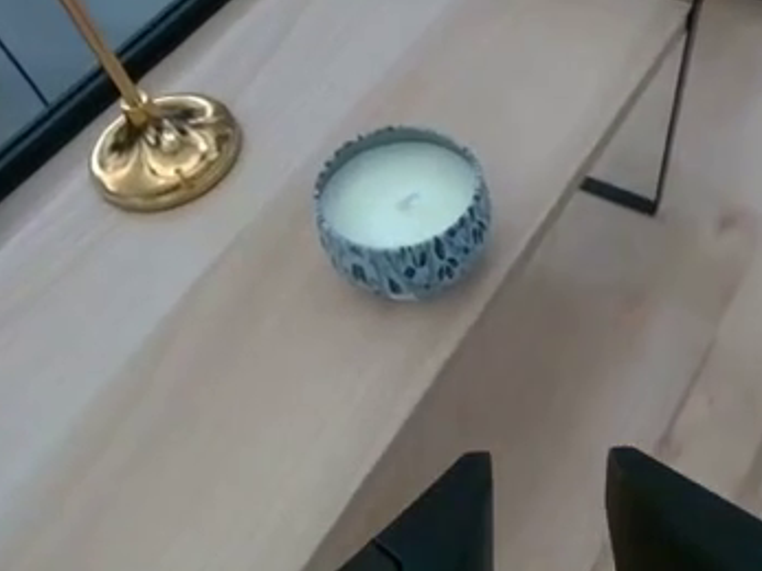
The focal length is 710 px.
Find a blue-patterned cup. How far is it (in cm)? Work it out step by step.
Location: (400, 185)
Edges: (317, 214), (490, 214)
Span in pixels = 490 - 317 = 173 px
Actual span: about 6.2 cm
Distance = focal length * actual span / span in pixels = 710 * 6.2 / 173 = 25.4 cm
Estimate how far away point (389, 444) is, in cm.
23.9
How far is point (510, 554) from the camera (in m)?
0.36
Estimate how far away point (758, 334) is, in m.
0.41
